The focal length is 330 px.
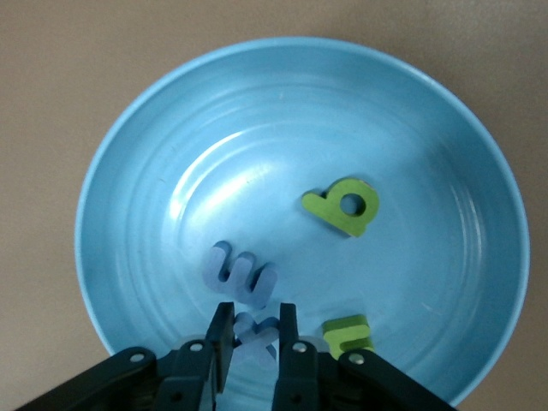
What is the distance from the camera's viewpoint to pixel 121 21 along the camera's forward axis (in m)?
0.152

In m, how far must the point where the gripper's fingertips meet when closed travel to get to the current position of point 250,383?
0.043

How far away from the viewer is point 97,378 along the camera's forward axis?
3.90 inches

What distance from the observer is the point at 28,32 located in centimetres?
15.8

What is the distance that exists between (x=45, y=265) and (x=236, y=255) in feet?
0.377

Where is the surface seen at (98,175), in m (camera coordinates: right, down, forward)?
(-0.079, -0.015, 0.145)

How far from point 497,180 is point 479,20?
0.068 metres

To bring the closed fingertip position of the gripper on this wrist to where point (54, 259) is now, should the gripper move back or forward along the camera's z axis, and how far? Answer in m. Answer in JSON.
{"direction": "forward", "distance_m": 0.024}

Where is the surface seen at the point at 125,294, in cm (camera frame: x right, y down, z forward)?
(-7.9, 4.5, 17.2)

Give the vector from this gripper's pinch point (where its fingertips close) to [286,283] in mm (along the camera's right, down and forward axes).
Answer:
(15, -24, 7)

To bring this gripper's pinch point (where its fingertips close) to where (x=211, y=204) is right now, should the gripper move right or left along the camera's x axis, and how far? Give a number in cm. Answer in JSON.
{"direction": "left", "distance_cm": 2.2}

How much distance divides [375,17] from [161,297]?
6.71 inches

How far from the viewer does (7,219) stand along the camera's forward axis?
18.5cm

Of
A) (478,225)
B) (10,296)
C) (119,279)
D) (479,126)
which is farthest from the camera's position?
(10,296)

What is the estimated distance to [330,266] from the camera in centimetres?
16.7

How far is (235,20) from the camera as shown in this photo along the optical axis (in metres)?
0.148

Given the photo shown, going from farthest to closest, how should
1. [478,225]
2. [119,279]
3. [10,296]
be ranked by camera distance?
[10,296] > [119,279] > [478,225]

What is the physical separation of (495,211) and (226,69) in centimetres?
12.5

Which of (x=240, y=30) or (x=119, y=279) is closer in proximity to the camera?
(x=240, y=30)

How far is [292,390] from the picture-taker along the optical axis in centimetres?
8.8

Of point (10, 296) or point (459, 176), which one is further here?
point (10, 296)

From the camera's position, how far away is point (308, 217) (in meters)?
0.162

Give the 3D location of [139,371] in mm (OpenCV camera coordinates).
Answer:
(-44, 51, 104)

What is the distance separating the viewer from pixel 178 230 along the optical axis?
0.557 feet

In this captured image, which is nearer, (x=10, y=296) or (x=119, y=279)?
(x=119, y=279)

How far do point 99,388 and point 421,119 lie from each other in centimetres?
14.6

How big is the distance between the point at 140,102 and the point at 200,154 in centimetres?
3.5
